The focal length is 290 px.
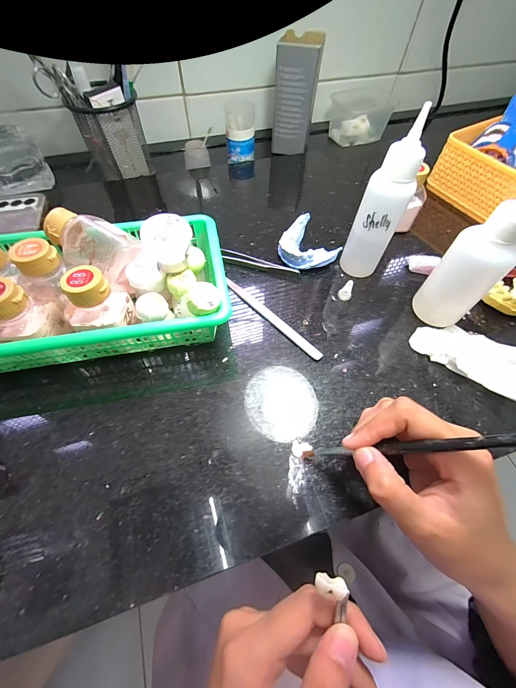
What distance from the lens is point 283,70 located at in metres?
0.391

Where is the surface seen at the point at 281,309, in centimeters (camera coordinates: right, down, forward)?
(2.4, -3.6, 29.2)

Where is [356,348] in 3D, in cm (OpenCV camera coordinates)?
(9.4, 0.5, 27.2)

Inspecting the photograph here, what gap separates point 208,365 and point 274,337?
0.068m

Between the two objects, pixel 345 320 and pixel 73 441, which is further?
pixel 345 320

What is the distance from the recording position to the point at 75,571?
182 mm

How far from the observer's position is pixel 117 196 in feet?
1.473

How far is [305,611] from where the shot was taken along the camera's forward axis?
147 mm

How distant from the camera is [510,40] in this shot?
65.2cm

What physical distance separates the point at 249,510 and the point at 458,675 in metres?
0.176

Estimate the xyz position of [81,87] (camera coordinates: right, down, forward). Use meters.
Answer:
(-0.218, -0.317, 0.353)

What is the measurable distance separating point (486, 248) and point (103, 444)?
0.330 metres

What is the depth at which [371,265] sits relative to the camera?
0.313m

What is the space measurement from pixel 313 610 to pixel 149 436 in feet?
0.498

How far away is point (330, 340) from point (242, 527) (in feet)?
0.566

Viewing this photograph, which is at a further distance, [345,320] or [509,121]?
[509,121]

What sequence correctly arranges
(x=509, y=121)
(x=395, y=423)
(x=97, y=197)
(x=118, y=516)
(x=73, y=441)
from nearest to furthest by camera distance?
(x=395, y=423) → (x=118, y=516) → (x=73, y=441) → (x=509, y=121) → (x=97, y=197)

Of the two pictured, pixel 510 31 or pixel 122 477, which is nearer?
pixel 122 477

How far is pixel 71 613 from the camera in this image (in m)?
0.171

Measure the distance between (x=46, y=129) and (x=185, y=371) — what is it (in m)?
0.449

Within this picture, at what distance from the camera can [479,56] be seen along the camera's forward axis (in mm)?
705

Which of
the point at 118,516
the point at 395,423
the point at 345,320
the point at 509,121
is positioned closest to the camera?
the point at 395,423

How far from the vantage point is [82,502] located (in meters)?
0.201
